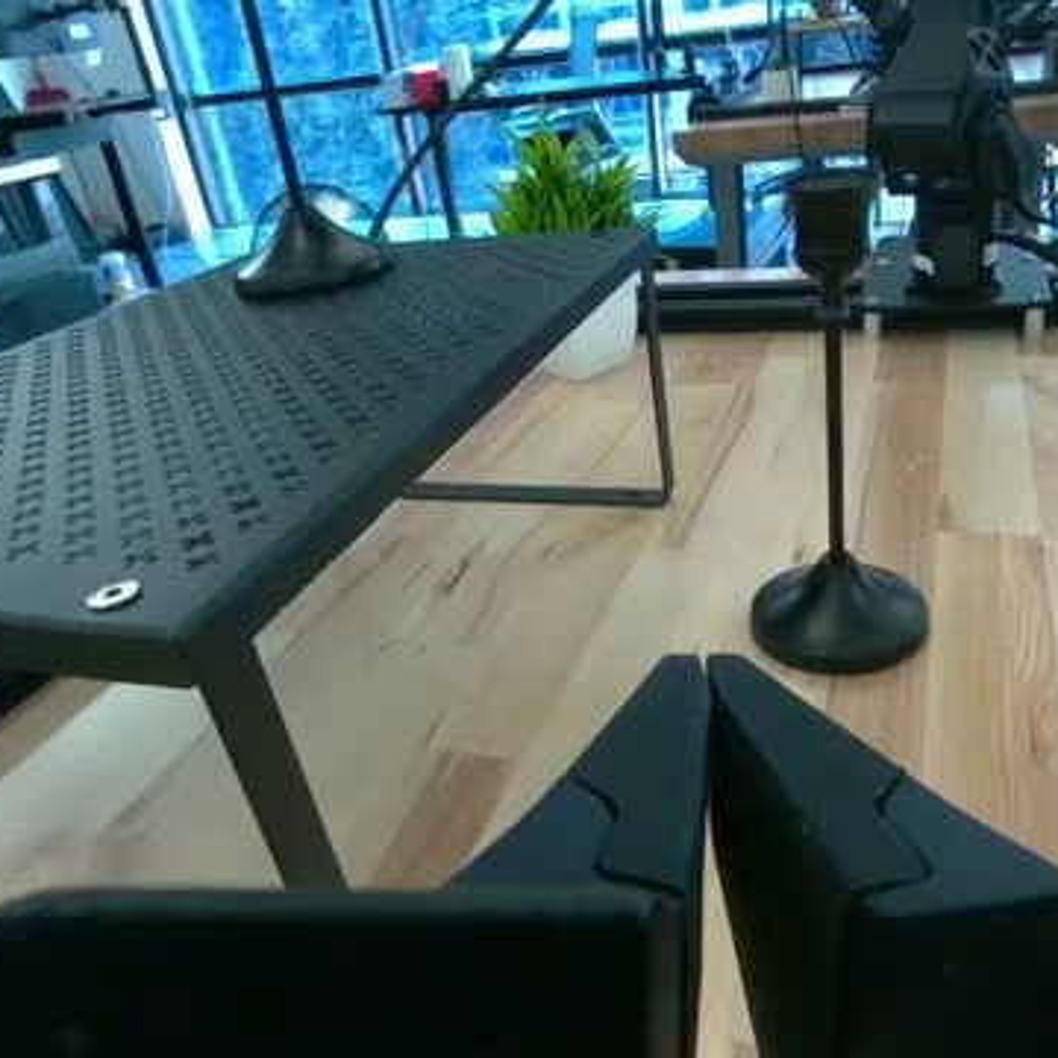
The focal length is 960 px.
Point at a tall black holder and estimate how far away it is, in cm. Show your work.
Pixel: (839, 615)
Endpoints: (840, 171), (840, 671)
Size in the image = 671 - 171 = 500 px
Physical size ≈ 17.7 cm
Distance = focal length * physical size / size in the image = 960 * 17.7 / 500 = 34.0 cm
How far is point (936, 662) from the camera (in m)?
0.361
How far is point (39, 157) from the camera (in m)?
3.403
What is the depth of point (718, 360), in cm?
70.1
